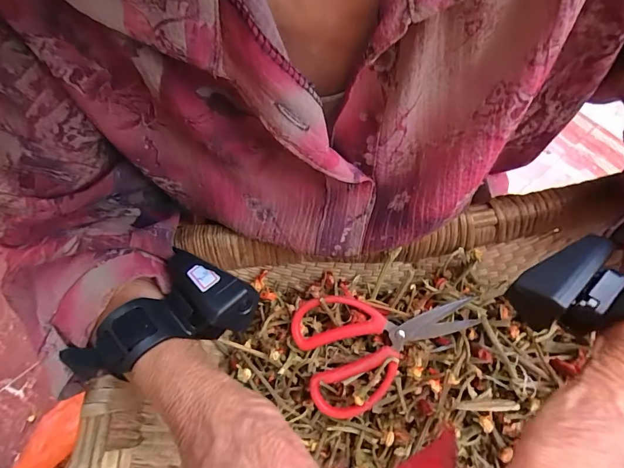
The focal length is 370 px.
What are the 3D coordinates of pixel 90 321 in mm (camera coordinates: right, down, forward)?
(-132, 52, 223)

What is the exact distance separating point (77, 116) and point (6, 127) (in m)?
0.04

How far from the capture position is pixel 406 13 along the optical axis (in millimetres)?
142

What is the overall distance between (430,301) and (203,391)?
0.650ft

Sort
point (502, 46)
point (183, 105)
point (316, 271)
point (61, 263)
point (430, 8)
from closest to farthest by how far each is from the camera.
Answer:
1. point (430, 8)
2. point (502, 46)
3. point (183, 105)
4. point (61, 263)
5. point (316, 271)

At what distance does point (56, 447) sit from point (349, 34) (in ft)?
2.25

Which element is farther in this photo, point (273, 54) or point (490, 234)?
point (490, 234)

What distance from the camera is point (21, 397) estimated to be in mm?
802

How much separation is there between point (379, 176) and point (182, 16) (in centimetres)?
13.9

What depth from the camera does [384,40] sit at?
151 millimetres

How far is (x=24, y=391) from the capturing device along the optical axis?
2.645ft

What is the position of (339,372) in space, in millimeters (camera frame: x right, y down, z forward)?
(22, 107, 291)

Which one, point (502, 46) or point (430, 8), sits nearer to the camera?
point (430, 8)

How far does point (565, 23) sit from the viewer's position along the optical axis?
149mm

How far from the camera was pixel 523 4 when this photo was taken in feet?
0.52

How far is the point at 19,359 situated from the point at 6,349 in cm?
4.0

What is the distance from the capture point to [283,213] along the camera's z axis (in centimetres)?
27.3

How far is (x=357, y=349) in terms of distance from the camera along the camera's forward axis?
308 mm

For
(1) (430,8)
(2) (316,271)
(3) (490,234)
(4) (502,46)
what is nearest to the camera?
(1) (430,8)

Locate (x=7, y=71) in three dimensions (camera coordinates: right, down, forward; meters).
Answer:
(-0.145, -0.077, 0.178)

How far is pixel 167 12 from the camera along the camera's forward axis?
0.488 feet

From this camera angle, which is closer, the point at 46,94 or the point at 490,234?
the point at 46,94

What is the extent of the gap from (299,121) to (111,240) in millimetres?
150
